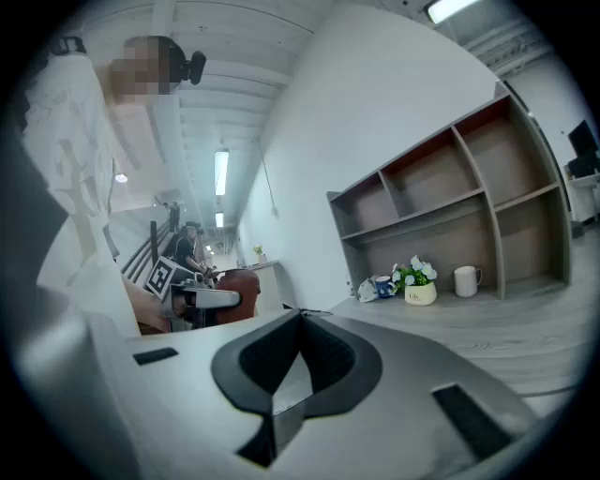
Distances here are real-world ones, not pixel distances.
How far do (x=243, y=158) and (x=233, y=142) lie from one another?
0.380m

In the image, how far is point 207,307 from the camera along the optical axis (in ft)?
0.636

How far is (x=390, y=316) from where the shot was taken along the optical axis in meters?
0.429

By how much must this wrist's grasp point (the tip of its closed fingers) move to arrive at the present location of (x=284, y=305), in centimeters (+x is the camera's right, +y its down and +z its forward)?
(-21.9, 93.6, 182.6)

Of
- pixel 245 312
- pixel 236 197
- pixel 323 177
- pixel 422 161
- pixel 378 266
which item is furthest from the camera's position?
pixel 236 197

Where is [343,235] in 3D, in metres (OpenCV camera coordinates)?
(0.232, -0.008, 0.733)

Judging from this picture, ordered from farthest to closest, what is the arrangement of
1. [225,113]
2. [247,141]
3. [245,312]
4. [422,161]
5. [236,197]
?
[236,197] → [247,141] → [225,113] → [422,161] → [245,312]

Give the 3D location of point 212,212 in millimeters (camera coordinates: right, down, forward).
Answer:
(-2500, -710, 3626)

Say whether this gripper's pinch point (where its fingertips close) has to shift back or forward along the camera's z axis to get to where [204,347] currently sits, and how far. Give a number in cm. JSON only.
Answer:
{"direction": "back", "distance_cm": 5.7}

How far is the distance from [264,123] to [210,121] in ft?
2.483

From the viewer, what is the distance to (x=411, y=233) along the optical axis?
1.756 ft

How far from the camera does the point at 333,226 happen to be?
972 mm

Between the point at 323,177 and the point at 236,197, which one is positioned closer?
the point at 323,177

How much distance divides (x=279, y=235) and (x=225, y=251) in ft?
9.387

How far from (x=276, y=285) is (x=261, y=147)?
1944 mm

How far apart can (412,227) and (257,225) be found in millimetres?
2223

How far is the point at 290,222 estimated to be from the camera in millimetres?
1465

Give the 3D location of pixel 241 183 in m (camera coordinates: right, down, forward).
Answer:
(-1.265, -1.164, 2.813)

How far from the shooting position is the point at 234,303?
21.0 cm

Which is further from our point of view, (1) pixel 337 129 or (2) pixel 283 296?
(2) pixel 283 296

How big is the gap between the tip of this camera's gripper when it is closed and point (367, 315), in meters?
0.549

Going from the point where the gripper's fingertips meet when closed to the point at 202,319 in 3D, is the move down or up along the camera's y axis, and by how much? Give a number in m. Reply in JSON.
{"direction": "down", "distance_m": 0.098}

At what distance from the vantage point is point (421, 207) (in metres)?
0.485

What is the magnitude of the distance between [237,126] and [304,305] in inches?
98.55

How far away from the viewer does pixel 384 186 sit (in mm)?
489

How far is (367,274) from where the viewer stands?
29.43 inches

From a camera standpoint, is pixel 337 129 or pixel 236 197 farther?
pixel 236 197
